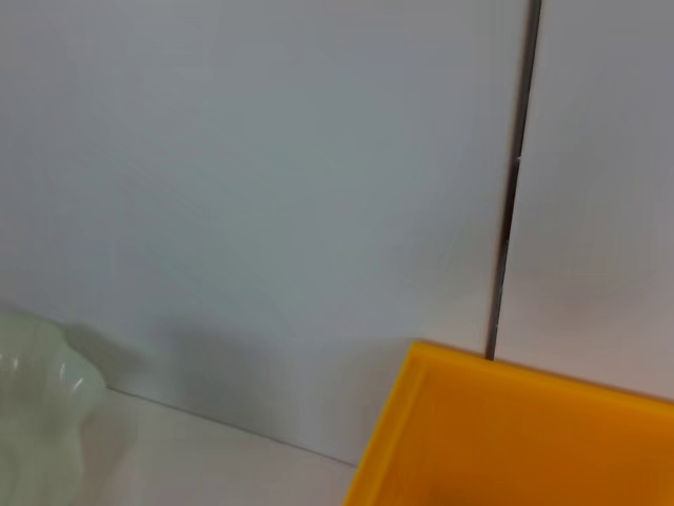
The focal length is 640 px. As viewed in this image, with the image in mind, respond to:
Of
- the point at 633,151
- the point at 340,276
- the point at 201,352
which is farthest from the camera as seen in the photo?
the point at 201,352

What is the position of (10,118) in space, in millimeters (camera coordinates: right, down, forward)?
(-180, -73, 347)

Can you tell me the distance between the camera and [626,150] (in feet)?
0.76

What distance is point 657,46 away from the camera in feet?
0.69

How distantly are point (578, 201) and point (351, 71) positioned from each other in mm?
102

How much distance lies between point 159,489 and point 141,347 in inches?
3.54

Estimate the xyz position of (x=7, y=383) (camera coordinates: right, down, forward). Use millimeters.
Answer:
(-227, 87, 436)

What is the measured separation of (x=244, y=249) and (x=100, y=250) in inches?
4.13

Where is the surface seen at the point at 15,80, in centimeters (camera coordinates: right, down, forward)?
(-16.8, -8.9, 33.0)

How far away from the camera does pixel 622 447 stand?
295mm

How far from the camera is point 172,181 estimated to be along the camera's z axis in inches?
12.84

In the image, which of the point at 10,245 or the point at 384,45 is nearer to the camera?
the point at 384,45

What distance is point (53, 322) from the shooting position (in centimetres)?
44.6

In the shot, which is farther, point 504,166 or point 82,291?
point 82,291

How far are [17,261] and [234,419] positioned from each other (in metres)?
0.18

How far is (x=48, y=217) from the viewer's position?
0.38 m

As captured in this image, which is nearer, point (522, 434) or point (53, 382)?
point (522, 434)

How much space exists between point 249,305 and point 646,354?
0.20m

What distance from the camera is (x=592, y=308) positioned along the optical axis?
273 mm

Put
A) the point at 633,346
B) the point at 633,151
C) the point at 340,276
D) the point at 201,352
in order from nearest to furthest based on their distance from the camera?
the point at 633,151 < the point at 633,346 < the point at 340,276 < the point at 201,352

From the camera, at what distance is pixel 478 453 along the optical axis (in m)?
0.33

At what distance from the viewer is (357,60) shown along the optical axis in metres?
0.25

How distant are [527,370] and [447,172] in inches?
4.27
